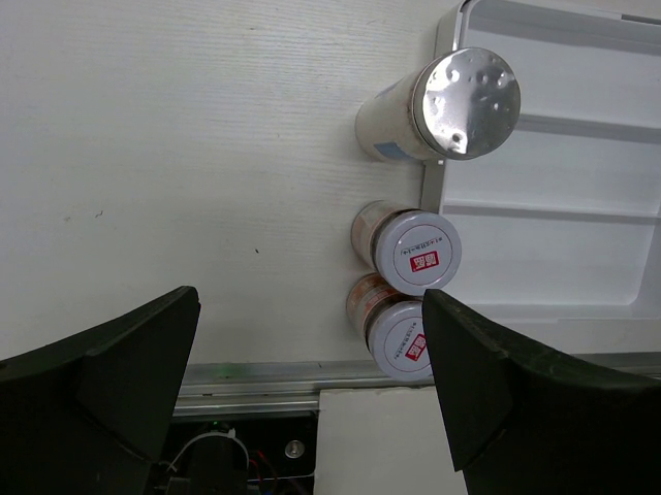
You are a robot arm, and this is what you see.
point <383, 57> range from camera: 346 millimetres
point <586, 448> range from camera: 58 millimetres
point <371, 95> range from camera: 352 millimetres
